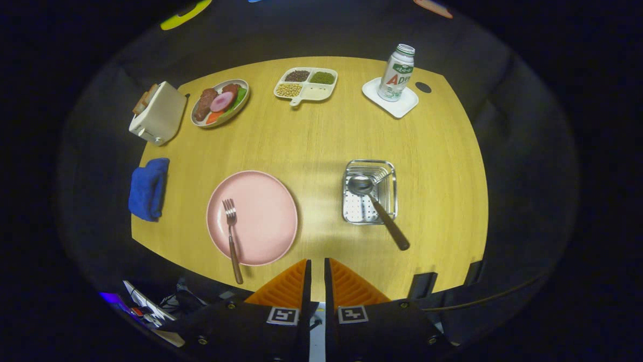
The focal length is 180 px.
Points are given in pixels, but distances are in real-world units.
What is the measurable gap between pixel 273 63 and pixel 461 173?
727mm

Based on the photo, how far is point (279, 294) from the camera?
8.3 cm

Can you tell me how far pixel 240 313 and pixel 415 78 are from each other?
701mm

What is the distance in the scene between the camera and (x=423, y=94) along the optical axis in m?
0.406

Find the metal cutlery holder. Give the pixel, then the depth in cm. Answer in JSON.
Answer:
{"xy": [355, 212], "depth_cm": 32.0}

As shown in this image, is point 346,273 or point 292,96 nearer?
point 346,273

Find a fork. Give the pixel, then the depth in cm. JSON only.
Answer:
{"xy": [232, 235], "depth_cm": 31.5}

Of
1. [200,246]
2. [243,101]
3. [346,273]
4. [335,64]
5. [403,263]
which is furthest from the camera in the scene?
[335,64]

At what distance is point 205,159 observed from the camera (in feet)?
1.273

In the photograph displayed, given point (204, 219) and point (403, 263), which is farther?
point (204, 219)

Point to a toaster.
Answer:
(157,114)

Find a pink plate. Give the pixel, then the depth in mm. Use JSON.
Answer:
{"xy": [263, 206], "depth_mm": 332}

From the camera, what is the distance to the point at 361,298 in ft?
0.257

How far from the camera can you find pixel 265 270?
297mm

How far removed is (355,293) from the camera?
0.280 ft

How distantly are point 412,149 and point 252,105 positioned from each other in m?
0.434

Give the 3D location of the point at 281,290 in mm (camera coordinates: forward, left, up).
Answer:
(87, 25, -78)

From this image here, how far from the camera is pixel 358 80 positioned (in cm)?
43.8

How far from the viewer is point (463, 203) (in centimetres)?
30.6

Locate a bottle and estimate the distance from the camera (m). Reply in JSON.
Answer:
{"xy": [397, 73], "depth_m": 0.293}

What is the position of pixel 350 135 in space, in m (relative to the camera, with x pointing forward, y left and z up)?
(0.375, -0.063, 0.116)

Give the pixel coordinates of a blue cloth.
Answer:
(149, 188)

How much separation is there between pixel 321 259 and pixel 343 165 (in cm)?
21.7
